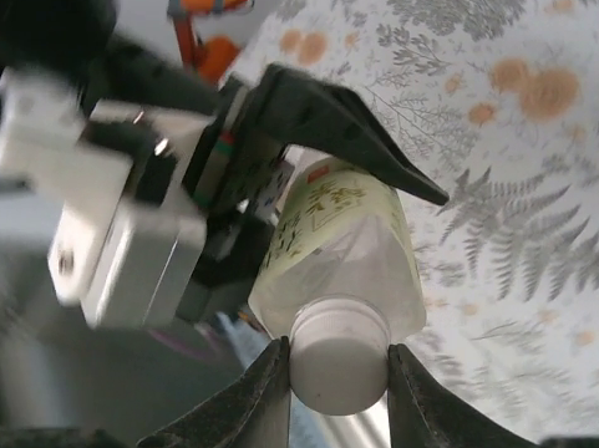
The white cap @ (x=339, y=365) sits 0.03 meters from the gripper's fingertips.
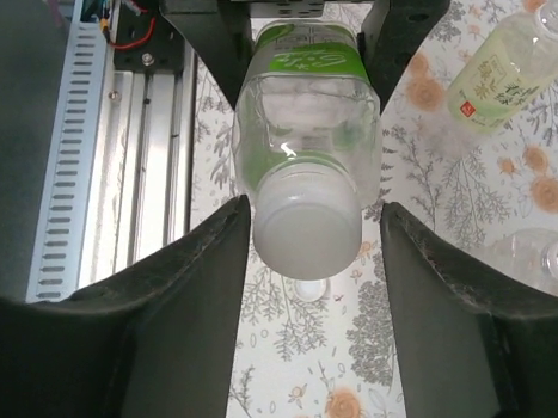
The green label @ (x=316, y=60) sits 0.07 meters from the gripper's fingertips.
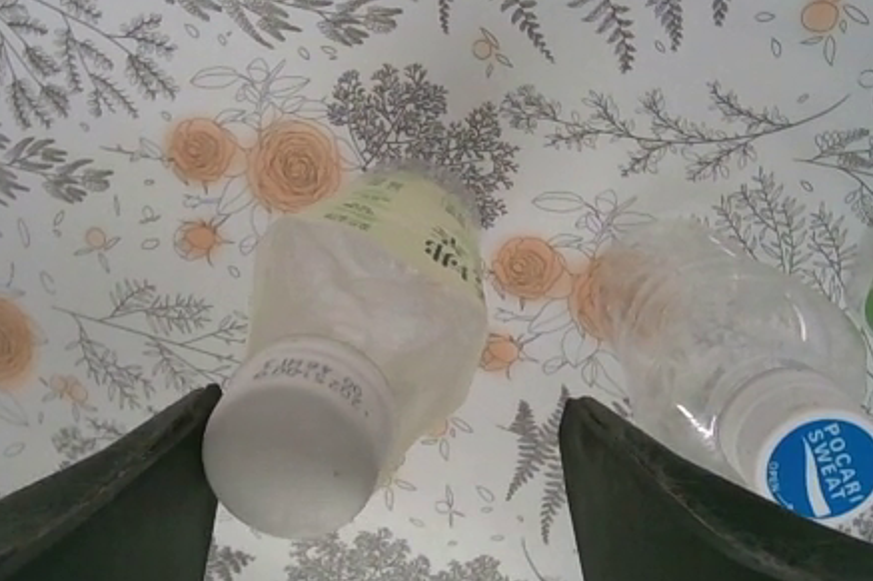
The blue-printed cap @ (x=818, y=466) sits 0.10 meters from the gripper's fingertips.
